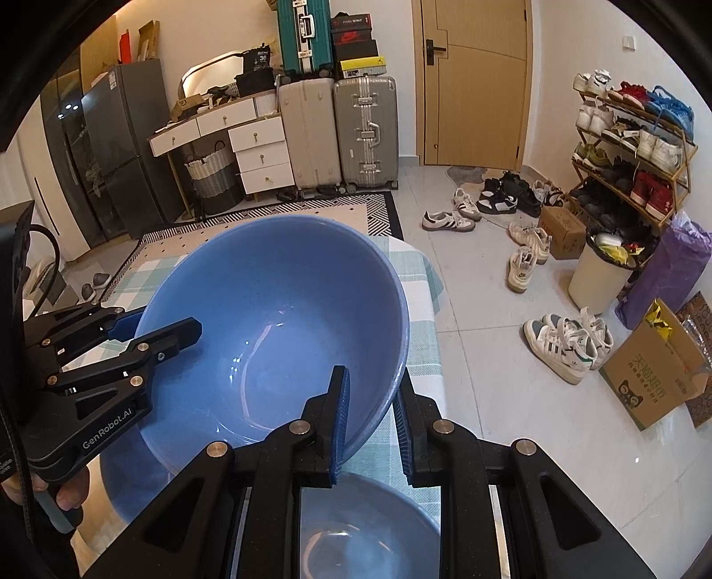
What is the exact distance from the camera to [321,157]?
1635mm

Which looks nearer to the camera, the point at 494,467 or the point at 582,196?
the point at 494,467

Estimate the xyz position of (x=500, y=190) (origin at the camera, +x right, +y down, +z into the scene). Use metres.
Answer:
(0.894, -0.790, 1.562)

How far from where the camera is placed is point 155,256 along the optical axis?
60.89 inches

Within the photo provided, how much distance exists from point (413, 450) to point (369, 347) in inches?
3.91

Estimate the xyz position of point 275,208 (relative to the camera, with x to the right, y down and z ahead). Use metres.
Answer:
(-0.663, -0.704, 1.763)

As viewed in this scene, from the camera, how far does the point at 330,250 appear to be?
0.187 m

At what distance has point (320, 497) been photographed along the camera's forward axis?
166mm

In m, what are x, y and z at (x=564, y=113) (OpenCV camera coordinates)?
(1.507, -1.488, 1.267)

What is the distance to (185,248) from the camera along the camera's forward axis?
1.560 m

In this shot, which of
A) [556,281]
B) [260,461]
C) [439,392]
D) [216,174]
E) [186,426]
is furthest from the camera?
[216,174]

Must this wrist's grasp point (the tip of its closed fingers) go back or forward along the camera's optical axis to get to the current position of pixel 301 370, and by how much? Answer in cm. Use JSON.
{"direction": "forward", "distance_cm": 6.9}

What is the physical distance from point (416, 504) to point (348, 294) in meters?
0.156

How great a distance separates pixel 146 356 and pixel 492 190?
6.588 ft

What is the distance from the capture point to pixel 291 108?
1.346 meters

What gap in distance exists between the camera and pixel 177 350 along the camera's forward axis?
144 millimetres

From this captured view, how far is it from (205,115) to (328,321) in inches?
78.76

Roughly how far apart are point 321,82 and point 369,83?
29.6cm

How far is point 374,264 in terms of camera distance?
16.1cm

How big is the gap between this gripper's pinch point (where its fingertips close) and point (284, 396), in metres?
0.094

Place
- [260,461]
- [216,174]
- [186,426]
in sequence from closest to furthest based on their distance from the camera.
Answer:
[260,461] < [186,426] < [216,174]

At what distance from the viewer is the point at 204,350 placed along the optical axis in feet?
0.617

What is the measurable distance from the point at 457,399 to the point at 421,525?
72.8cm

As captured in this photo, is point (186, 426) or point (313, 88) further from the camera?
point (313, 88)

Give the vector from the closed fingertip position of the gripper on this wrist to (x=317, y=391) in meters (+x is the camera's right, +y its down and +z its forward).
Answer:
(-0.038, 0.024, 0.058)

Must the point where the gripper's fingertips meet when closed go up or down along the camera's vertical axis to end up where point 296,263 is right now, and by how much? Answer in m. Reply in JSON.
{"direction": "up", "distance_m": 0.070}

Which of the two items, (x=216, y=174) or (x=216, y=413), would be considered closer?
(x=216, y=413)
